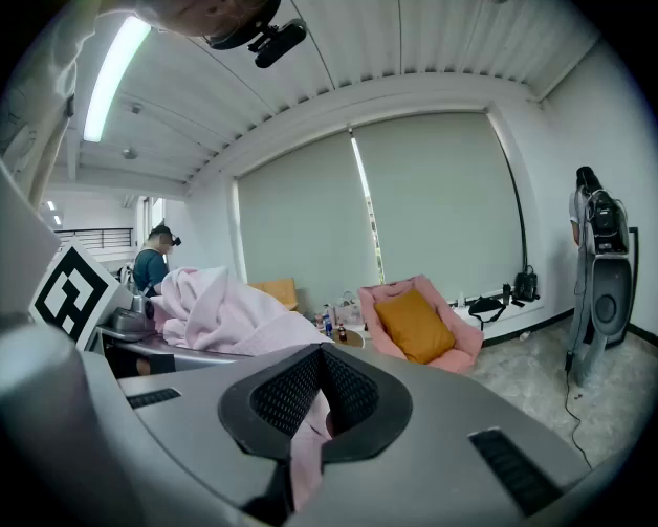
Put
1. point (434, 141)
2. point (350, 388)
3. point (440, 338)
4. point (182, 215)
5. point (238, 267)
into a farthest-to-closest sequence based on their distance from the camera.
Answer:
point (182, 215) → point (238, 267) → point (434, 141) → point (440, 338) → point (350, 388)

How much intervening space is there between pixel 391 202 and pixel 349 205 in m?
0.424

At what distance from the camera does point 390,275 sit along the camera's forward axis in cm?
152.6

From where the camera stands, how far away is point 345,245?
1638 mm

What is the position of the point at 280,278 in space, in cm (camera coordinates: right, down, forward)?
(-59.8, 18.1, 188.4)

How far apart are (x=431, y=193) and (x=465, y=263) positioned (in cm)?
78.0

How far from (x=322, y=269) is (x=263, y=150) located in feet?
5.464

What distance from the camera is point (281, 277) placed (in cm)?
188.1

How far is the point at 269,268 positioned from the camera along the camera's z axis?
191.5cm

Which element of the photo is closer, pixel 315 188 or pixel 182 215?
pixel 315 188

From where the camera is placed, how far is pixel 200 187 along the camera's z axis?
198.5 centimetres

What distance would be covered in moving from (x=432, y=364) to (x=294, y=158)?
7.632 feet

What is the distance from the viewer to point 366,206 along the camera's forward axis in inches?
60.48

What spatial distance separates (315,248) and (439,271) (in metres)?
1.306

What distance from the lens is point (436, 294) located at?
3.558 feet

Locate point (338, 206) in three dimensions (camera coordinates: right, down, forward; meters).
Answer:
(0.106, -0.596, 1.611)

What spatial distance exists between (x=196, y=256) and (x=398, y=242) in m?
2.897

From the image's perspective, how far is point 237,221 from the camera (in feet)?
6.501

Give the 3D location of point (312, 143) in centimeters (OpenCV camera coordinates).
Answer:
(-18.8, -144.2, 162.0)

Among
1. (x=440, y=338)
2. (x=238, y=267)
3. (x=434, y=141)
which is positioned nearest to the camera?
(x=440, y=338)

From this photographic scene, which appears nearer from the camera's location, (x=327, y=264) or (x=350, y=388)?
(x=350, y=388)

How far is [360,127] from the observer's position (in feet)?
4.763

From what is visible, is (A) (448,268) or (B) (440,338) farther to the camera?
(A) (448,268)
